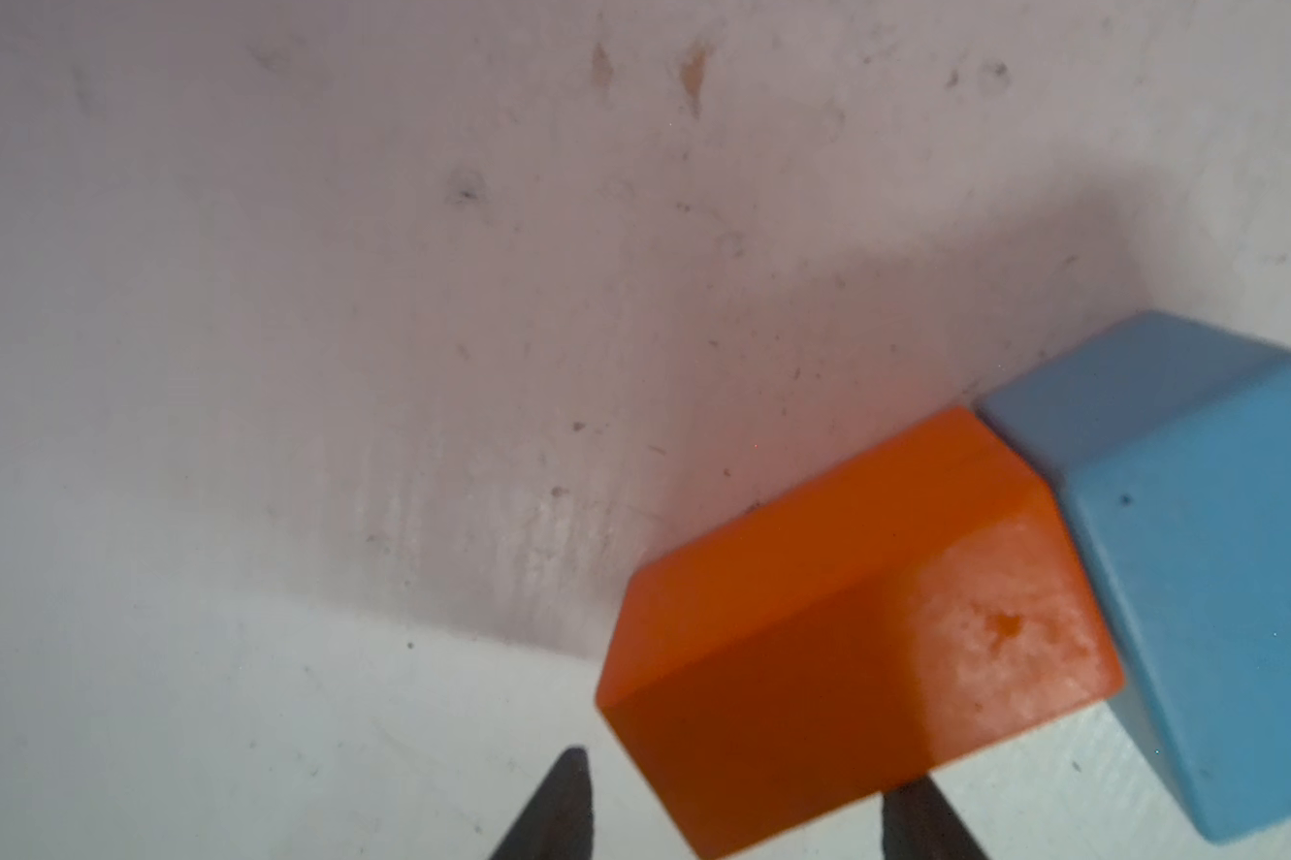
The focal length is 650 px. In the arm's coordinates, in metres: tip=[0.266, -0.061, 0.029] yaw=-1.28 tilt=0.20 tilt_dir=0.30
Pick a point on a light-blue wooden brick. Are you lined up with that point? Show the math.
Light-blue wooden brick: pixel (1227, 572)
Spot straight below the gripper: (730, 787)
Error right in the picture ≈ 0.058 m
Error up in the picture ≈ 0.038 m
Picture right, in the arm's axes = (cos(yaw), sin(yaw)) = (cos(-1.28), sin(-1.28)) = (0.287, -0.958)
Picture up, in the arm's axes = (-sin(yaw), cos(yaw)) = (0.958, 0.287)
Move = error right * picture right + error up * picture up = 0.058 * (0.287, -0.958) + 0.038 * (0.958, 0.287) = (0.053, -0.045) m
Goal = tip + move = (0.266, -0.061) + (0.053, -0.045) = (0.319, -0.106) m
Length of the move = sqrt(0.053^2 + (-0.045)^2) = 0.070 m
Lined up (within 0.02 m)? 0.070 >= 0.02, so no
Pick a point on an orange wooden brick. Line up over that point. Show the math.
Orange wooden brick: pixel (812, 643)
Spot straight below the gripper: (730, 787)
Error right in the picture ≈ 0.011 m
Error up in the picture ≈ 0.029 m
Picture right, in the arm's axes = (cos(yaw), sin(yaw)) = (cos(-1.28), sin(-1.28)) = (0.287, -0.958)
Picture up, in the arm's axes = (-sin(yaw), cos(yaw)) = (0.958, 0.287)
Move = error right * picture right + error up * picture up = 0.011 * (0.287, -0.958) + 0.029 * (0.958, 0.287) = (0.031, -0.002) m
Goal = tip + move = (0.266, -0.061) + (0.031, -0.002) = (0.297, -0.063) m
Length of the move = sqrt(0.031^2 + (-0.002)^2) = 0.031 m
Lined up to begin with (within 0.02 m)? 0.031 >= 0.02, so no
